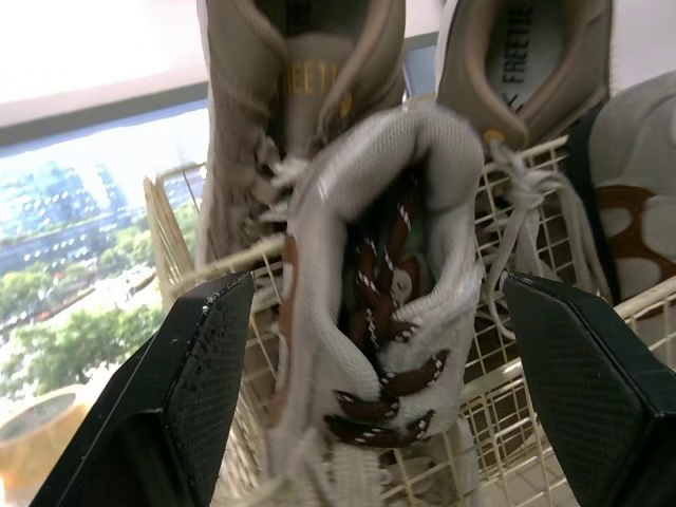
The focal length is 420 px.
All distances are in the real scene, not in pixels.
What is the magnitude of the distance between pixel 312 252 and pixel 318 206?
0.45 inches

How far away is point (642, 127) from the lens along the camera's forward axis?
5.98 inches

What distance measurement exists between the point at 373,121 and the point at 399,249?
0.032 meters

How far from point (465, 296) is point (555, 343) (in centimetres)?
2.4

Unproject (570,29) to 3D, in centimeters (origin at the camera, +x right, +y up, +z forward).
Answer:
(9.9, 9.7, 17.6)

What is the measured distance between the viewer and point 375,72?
5.94 inches

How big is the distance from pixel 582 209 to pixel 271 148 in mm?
125

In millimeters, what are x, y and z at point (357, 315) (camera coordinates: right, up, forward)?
(4, -15, 107)

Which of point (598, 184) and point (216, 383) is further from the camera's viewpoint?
point (598, 184)

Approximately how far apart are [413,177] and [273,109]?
7.0 centimetres

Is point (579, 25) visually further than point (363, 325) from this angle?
Yes

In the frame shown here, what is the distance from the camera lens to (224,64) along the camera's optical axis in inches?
5.65

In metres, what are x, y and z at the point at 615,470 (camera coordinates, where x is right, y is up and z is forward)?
(0.042, -0.033, 0.063)

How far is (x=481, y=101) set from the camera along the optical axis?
16.9cm

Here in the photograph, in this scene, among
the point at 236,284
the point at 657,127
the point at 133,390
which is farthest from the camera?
the point at 657,127

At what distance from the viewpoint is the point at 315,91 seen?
151 mm

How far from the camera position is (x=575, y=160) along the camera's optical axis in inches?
6.96

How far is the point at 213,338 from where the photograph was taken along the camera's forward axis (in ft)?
0.247

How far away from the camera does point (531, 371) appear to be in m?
0.094

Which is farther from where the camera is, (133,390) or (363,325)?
(363,325)

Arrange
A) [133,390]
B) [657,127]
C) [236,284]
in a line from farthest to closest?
1. [657,127]
2. [236,284]
3. [133,390]

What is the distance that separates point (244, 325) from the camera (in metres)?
0.101

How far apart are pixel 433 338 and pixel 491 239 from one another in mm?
90
